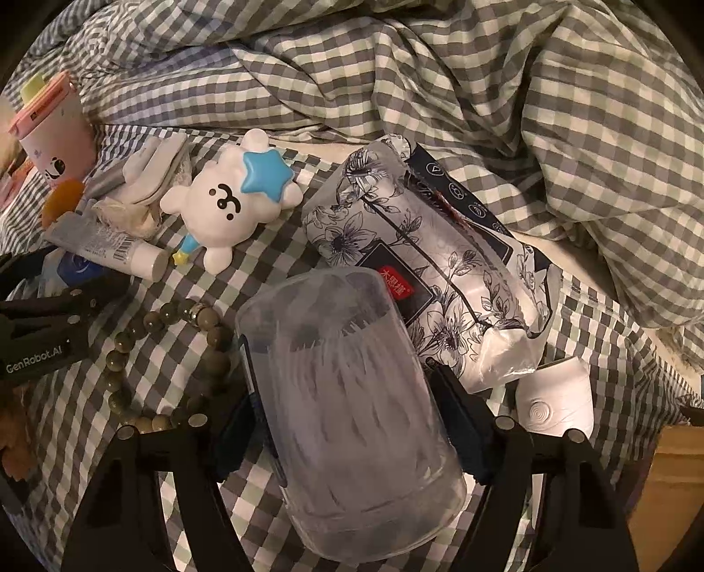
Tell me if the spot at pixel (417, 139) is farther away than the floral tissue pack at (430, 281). Yes.
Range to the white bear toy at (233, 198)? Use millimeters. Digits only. 115
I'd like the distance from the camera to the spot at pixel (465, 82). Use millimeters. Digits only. 121
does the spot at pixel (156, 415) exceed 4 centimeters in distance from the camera Yes.
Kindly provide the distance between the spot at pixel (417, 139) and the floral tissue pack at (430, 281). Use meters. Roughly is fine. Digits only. 0.11
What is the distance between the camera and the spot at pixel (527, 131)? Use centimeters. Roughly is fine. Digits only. 11
